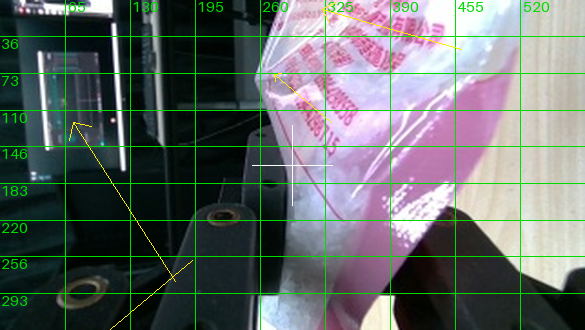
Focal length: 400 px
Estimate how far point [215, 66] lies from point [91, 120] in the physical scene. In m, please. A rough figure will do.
approximately 0.6 m
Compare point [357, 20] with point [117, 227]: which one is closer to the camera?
point [357, 20]
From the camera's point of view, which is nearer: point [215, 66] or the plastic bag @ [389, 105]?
the plastic bag @ [389, 105]
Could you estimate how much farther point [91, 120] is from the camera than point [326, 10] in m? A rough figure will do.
approximately 1.5 m
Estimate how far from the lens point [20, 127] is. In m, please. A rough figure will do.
approximately 1.8 m
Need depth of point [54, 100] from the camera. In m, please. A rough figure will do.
approximately 1.5 m
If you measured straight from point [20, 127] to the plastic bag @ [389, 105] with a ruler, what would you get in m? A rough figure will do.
approximately 2.2 m
